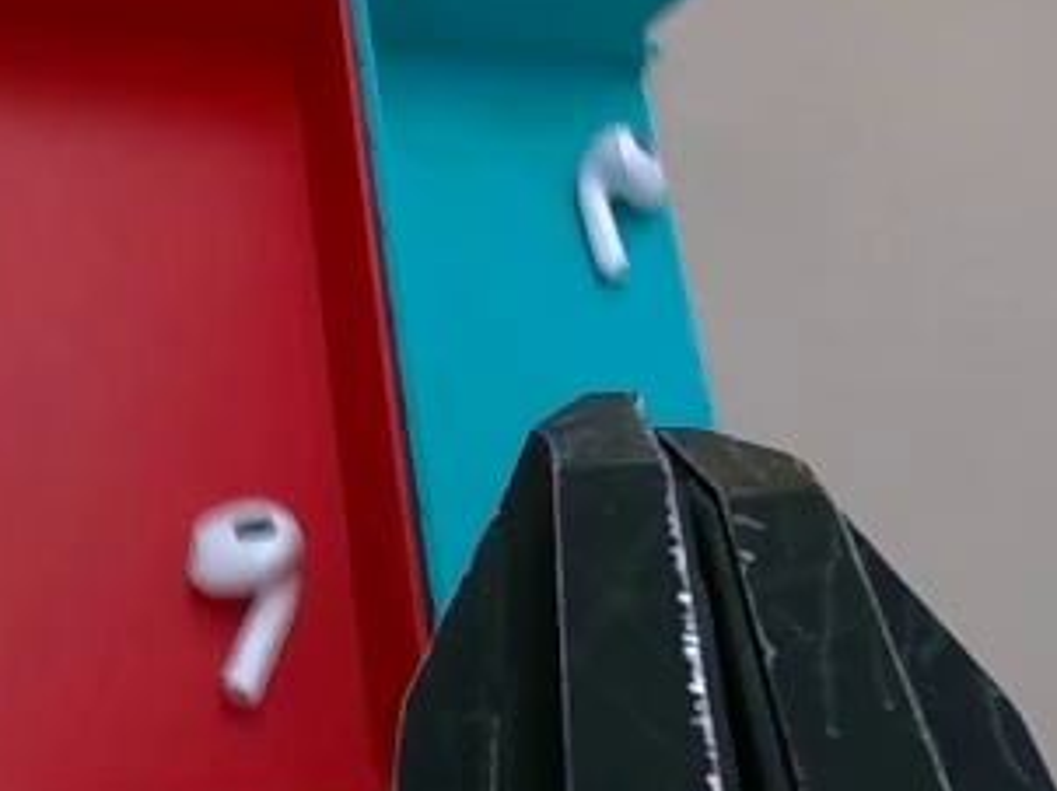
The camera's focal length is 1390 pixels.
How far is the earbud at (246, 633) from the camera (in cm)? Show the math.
Actual span ~ 3.1 cm
Opposite edges: (246, 502), (246, 705)
Span in pixels = 705 - 502 = 203 px
Distance from the camera = focal length * actual span / span in pixels = 1390 * 3.1 / 203 = 21.2 cm
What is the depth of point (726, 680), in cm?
6.7
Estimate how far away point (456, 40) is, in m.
0.263
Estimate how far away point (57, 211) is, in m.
0.231
